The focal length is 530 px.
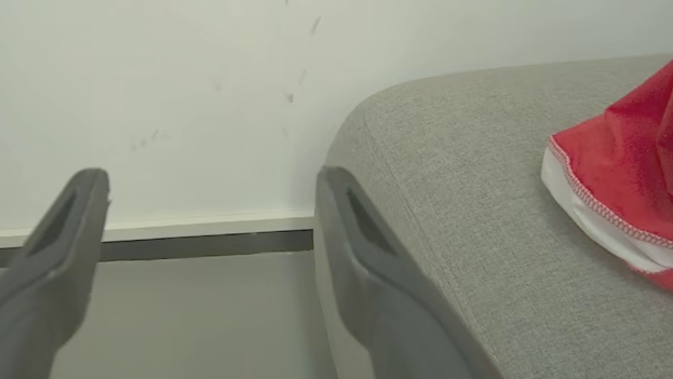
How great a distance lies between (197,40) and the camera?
59.3 centimetres

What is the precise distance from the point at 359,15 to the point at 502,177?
12.41 inches

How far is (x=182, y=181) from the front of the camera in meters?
0.699

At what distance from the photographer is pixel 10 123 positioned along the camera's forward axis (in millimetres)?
612

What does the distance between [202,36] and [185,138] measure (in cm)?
13.9

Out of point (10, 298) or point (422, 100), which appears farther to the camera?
point (422, 100)

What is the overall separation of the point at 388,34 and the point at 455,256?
364 millimetres

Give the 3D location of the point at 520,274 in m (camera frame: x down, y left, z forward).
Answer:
(0.046, -0.098, 0.312)

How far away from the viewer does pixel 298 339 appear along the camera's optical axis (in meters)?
0.671

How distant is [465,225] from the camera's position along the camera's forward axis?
1.153ft

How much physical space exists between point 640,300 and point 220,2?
0.479 meters

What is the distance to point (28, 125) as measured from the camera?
0.618 m

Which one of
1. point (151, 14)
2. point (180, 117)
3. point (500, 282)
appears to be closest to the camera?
point (500, 282)

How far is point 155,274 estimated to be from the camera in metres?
0.746

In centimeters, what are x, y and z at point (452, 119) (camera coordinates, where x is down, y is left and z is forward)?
(-5.6, -8.9, 43.8)

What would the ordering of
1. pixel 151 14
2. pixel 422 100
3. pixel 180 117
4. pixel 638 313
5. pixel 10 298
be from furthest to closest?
pixel 180 117, pixel 151 14, pixel 422 100, pixel 638 313, pixel 10 298

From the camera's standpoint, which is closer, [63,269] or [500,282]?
[63,269]

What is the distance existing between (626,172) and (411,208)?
0.131m

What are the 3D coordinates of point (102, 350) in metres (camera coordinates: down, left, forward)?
(0.209, 0.299, 0.642)

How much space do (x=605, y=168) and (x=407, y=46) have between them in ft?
1.242

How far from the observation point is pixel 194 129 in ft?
2.155

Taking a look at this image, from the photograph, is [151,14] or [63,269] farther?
[151,14]

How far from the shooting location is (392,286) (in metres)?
0.082
